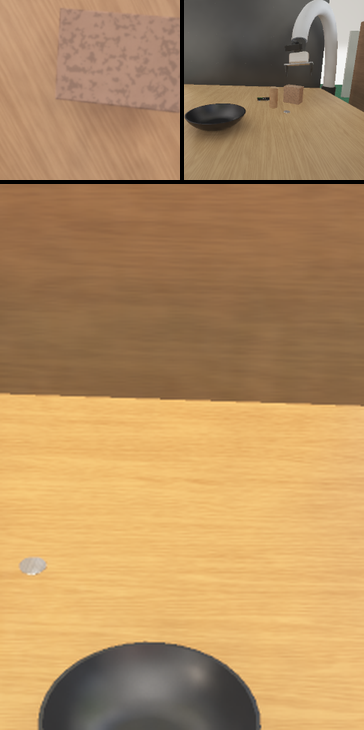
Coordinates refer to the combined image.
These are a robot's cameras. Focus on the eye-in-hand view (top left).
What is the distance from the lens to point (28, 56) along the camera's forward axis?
232 mm

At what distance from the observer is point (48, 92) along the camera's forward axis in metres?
0.231

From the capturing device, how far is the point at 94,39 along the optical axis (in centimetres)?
14.8

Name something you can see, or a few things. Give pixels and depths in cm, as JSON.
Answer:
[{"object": "box", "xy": [123, 59], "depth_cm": 14.6}]

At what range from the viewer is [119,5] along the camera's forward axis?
215mm
